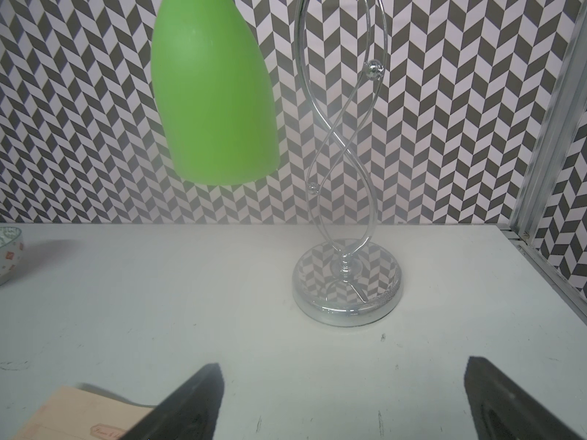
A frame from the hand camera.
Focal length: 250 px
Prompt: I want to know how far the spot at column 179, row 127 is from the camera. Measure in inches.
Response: 6.3in

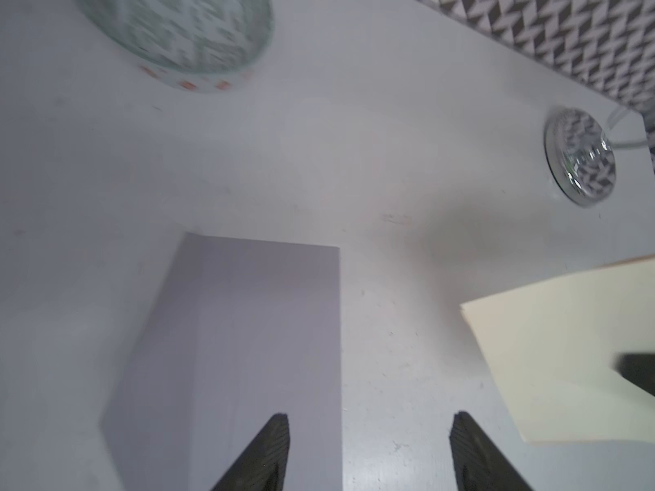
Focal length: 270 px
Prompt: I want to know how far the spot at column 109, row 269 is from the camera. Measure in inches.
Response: 8.0in

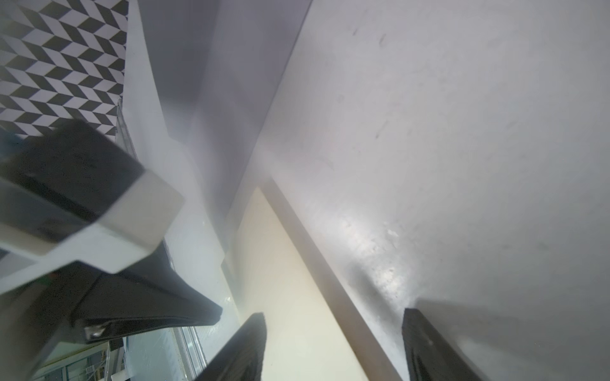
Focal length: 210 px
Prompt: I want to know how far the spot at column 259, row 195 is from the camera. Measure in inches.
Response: 6.1in

